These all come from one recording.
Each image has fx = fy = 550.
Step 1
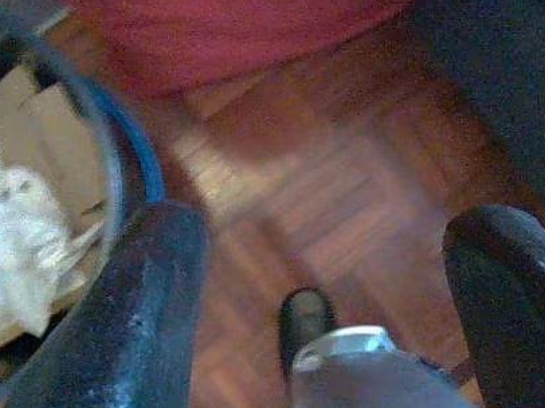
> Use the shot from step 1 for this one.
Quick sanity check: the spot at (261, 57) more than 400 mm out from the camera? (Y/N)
Y
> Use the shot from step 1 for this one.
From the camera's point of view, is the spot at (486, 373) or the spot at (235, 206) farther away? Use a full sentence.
When the spot at (235, 206) and the spot at (486, 373) are compared by camera distance, the farther is the spot at (235, 206).
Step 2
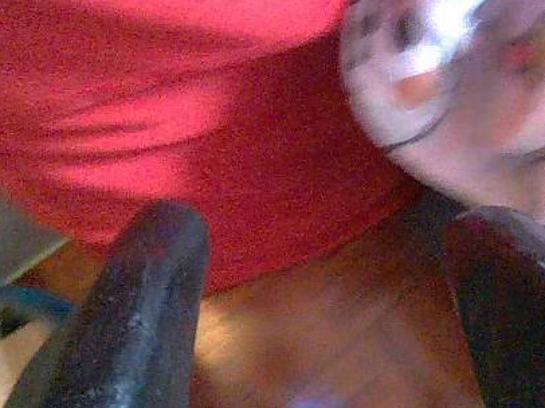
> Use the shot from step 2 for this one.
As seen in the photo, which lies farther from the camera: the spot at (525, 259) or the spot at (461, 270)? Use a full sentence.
Of the pair the spot at (525, 259) and the spot at (461, 270), the one farther out is the spot at (461, 270).
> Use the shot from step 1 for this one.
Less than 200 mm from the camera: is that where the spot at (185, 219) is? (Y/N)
Y
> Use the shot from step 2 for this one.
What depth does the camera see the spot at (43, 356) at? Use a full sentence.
The distance between the lens and the spot at (43, 356) is 63 mm.
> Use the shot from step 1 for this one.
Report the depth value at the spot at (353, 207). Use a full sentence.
The camera is separated from the spot at (353, 207) by 646 mm.
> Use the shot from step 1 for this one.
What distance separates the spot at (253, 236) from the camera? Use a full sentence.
By my estimate, the spot at (253, 236) is 647 mm from the camera.
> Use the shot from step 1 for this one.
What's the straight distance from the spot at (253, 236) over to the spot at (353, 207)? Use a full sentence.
The straight-line distance between the spot at (253, 236) and the spot at (353, 207) is 125 mm.
